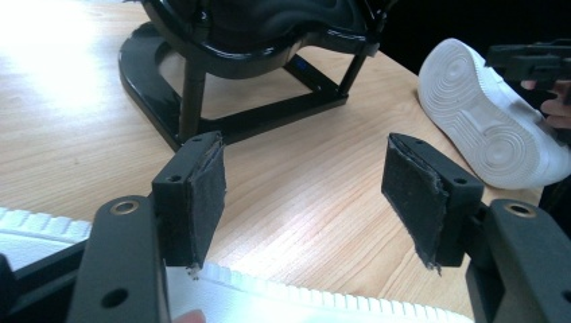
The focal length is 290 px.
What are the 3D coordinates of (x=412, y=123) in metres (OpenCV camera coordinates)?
(0.200, -0.061, 0.459)

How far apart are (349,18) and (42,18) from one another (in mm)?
360

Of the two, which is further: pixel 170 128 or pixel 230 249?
pixel 170 128

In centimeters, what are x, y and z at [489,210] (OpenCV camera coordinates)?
(5.1, 1.2, 7.2)

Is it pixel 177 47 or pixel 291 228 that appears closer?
pixel 177 47

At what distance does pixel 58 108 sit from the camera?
0.842 ft

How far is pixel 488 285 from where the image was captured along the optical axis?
0.230ft

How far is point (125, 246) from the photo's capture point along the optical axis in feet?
0.200

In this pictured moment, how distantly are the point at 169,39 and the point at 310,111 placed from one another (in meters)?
0.205

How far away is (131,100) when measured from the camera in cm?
29.3

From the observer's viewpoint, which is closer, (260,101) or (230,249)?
(230,249)

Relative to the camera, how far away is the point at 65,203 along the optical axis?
20.1 cm

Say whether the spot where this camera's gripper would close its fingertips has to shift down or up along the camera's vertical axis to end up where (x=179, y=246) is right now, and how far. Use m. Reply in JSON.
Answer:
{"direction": "down", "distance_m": 0.029}

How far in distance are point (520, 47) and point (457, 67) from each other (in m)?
0.125

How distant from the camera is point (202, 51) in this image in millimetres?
198

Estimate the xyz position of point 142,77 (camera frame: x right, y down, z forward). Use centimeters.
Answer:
(-15.1, -8.9, 30.5)

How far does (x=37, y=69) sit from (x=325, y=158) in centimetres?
30.2

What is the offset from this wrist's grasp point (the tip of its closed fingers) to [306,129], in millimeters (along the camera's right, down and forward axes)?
(20, -34, 246)

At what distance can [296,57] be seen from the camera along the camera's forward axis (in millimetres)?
465

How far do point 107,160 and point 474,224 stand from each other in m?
0.251

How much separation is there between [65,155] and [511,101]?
1.709ft

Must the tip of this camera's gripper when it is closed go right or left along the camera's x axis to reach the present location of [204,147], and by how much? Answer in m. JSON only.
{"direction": "left", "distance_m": 0.032}

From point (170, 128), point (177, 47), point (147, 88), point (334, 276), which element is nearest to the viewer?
point (177, 47)

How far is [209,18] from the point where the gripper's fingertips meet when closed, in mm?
134

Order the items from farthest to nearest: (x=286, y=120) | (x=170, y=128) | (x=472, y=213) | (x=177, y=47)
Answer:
(x=286, y=120) → (x=170, y=128) → (x=177, y=47) → (x=472, y=213)

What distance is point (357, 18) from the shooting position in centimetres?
34.6

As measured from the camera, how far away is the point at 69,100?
26.7cm
